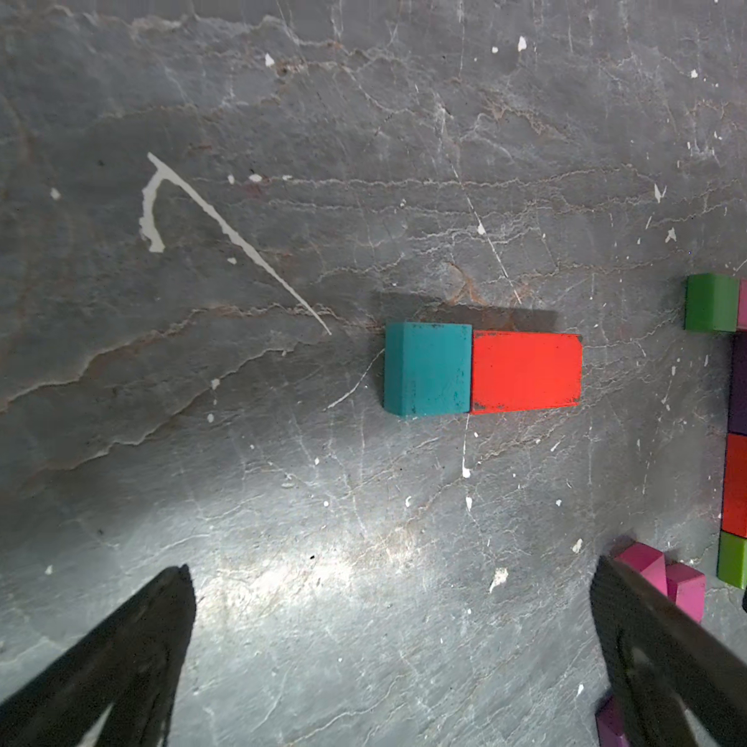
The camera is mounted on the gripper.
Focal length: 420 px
Operator: Can I get the width of the teal block located at 426,366? Answer in mm. A rough figure will do.
Robot: 32
Operator: From the teal block located at 426,366, how far is the magenta block located at 650,558? Answer in mm. A rough figure will do.
Robot: 174
Operator: When you look at this photo, can you tell me which of the two, the teal block located at 426,366 or the magenta block located at 650,558, is positioned farther away from the camera that took it?
Robot: magenta block
